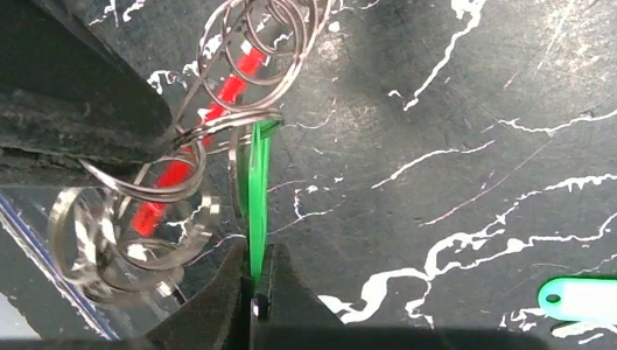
For this photo, is the point at <437, 0> or the point at <400, 151> closer to the camera? Answer in a sentence. The point at <437, 0> is closer to the camera.
